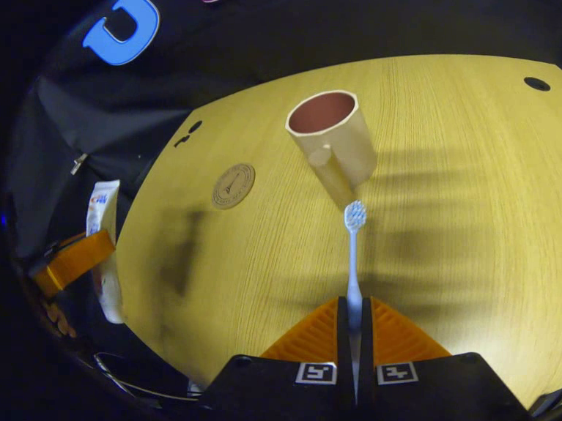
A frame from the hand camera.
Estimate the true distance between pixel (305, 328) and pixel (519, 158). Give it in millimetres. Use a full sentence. The real-world distance between pixel (305, 328) and pixel (519, 158) is approximately 295 mm.
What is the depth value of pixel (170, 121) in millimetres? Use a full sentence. Pixel (170, 121) lies at roughly 758 mm from the camera.
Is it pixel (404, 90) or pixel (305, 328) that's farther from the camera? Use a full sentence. For pixel (404, 90) versus pixel (305, 328), the deeper object is pixel (404, 90).
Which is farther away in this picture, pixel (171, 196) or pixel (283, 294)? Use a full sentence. Checking pixel (171, 196) against pixel (283, 294), the farther from the camera turns out to be pixel (171, 196).
